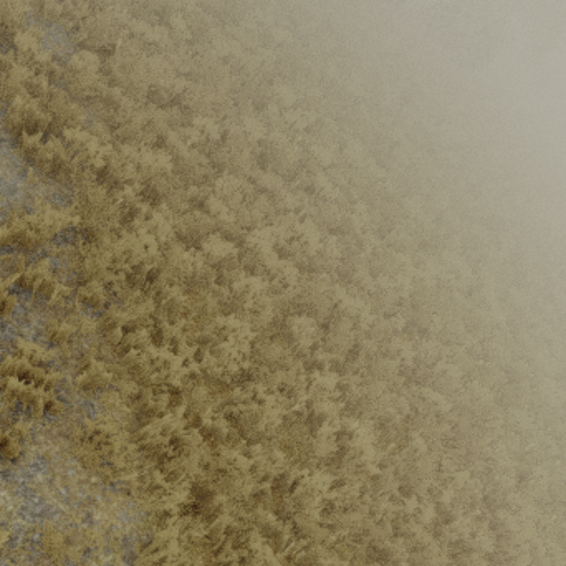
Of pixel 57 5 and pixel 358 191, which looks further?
pixel 358 191

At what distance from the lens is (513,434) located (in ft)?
32.9

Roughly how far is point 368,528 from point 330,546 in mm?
596

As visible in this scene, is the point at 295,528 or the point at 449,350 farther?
the point at 449,350

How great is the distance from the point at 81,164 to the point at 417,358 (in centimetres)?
656

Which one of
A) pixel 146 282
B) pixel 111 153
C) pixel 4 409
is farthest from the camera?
pixel 111 153

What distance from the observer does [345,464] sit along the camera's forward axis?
693 cm

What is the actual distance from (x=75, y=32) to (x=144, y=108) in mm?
2181

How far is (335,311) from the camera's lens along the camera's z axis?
9012mm

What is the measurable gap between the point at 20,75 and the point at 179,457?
545 cm

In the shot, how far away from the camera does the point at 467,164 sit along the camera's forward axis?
22028 millimetres

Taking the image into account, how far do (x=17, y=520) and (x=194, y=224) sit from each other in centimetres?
479

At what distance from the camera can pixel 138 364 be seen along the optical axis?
19.1 ft

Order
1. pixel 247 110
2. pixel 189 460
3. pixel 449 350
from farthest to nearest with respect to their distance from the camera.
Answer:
pixel 247 110 → pixel 449 350 → pixel 189 460

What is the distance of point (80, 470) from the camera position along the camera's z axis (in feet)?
15.1

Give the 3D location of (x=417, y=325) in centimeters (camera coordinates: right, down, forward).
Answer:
(261, 88, 1041)

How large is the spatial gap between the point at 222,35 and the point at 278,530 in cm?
1185

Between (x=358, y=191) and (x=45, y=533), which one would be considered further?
(x=358, y=191)

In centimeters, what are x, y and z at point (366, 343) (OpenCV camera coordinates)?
(137, 104, 878)

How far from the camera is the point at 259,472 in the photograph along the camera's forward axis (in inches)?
225

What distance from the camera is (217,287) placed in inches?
300
